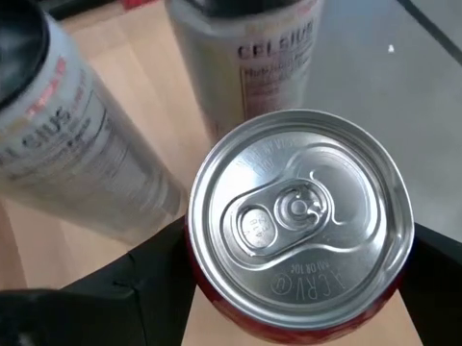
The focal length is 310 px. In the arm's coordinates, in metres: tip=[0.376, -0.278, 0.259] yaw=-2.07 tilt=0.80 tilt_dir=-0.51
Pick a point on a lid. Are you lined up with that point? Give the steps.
Lid: pixel (2, 35)
Where the gripper would land, going straight down: (300, 225)
Error right in the image ≈ -0.087 m
Error up in the image ≈ 0.043 m
Image right, in the arm's axes = (cos(yaw), sin(yaw)) = (cos(-2.07), sin(-2.07)) = (-0.479, -0.878)
Image up, in the arm's axes = (-sin(yaw), cos(yaw)) = (0.878, -0.479)
Move = error right × image right + error up × image up = -0.087 × (-0.479, -0.878) + 0.043 × (0.878, -0.479) = (0.079, 0.056) m
New position = tip + move = (0.376, -0.278) + (0.079, 0.056) = (0.455, -0.222) m
Length of the move = √(0.079² + 0.056²) = 0.097 m
Lined up (within 0.02 m)? 0.097 ≥ 0.02, so no
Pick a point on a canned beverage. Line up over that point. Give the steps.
Canned beverage: pixel (301, 226)
Where the gripper would land, going straight down: (300, 225)
Error right in the image ≈ -0.003 m
Error up in the image ≈ -0.007 m
Image right, in the arm's axes = (cos(yaw), sin(yaw)) = (cos(-2.07), sin(-2.07)) = (-0.479, -0.878)
Image up, in the arm's axes = (-sin(yaw), cos(yaw)) = (0.878, -0.479)
Move = error right × image right + error up × image up = -0.003 × (-0.479, -0.878) + (-0.007) × (0.878, -0.479) = (-0.005, 0.006) m
New position = tip + move = (0.376, -0.278) + (-0.005, 0.006) = (0.371, -0.272) m
Length of the move = √((-0.005)² + 0.006²) = 0.008 m
Lined up to begin with (within 0.02 m)? 0.008 < 0.02, so yes
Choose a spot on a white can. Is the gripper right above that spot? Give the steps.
White can: pixel (248, 47)
Where the gripper would land, going straight down: (300, 225)
Error right in the image ≈ -0.018 m
Error up in the image ≈ 0.050 m
Image right, in the arm's axes = (cos(yaw), sin(yaw)) = (cos(-2.07), sin(-2.07)) = (-0.479, -0.878)
Image up, in the arm's axes = (-sin(yaw), cos(yaw)) = (0.878, -0.479)
Move = error right × image right + error up × image up = -0.018 × (-0.479, -0.878) + 0.050 × (0.878, -0.479) = (0.053, -0.008) m
New position = tip + move = (0.376, -0.278) + (0.053, -0.008) = (0.429, -0.286) m
Length of the move = √(0.053² + (-0.008)²) = 0.054 m
Lined up (within 0.02 m)? 0.054 ≥ 0.02, so no
